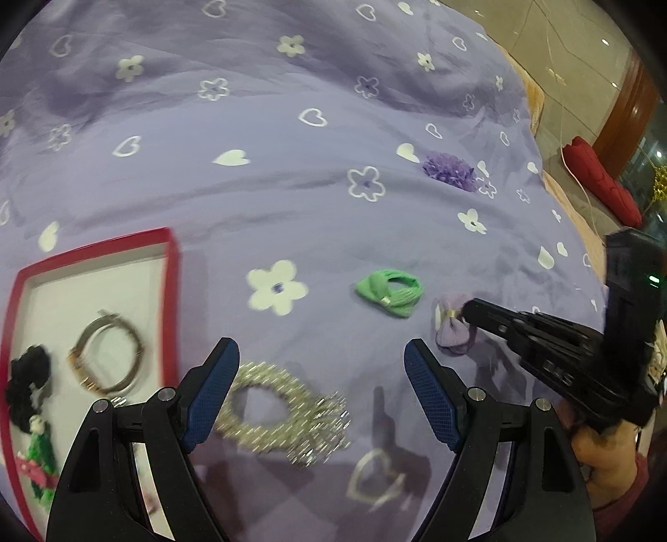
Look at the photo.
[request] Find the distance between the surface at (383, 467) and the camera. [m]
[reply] 0.13 metres
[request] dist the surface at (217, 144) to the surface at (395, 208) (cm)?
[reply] 21 centimetres
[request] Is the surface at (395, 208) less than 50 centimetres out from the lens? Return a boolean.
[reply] True
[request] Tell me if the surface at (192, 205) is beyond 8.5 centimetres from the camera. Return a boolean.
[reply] True
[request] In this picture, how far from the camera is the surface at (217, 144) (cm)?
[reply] 24 centimetres
